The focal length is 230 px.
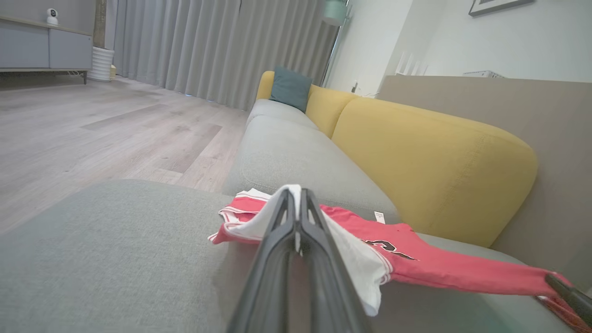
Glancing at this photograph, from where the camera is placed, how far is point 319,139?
50.46 inches

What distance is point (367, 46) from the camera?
2205 mm

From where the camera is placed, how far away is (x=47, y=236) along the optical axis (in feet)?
0.819

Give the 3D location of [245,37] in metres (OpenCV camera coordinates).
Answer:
(-0.726, -1.993, 3.189)

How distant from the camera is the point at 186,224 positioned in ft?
1.084

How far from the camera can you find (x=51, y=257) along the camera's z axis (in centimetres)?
22.7

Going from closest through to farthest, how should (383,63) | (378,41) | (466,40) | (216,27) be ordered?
(466,40), (383,63), (378,41), (216,27)

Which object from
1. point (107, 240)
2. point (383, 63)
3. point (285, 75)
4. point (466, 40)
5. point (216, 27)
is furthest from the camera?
point (216, 27)

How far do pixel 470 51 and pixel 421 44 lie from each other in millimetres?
447

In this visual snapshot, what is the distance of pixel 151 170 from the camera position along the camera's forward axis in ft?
3.734

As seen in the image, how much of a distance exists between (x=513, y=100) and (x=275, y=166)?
930 mm

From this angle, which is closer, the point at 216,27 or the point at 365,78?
the point at 365,78

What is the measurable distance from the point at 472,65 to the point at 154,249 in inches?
70.93

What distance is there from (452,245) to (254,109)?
1708 millimetres

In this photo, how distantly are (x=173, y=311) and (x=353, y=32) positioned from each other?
10.653 ft

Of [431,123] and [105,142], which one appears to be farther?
[105,142]

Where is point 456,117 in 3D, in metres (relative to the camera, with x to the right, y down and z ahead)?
(0.561, -0.207, 0.775)

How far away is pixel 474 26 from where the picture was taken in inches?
53.89

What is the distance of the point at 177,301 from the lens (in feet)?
0.728

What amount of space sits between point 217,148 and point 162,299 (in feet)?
5.228

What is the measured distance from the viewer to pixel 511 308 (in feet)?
1.170

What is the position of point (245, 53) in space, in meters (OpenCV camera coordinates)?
(-0.742, -1.805, 3.267)

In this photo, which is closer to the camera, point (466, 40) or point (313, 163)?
point (313, 163)
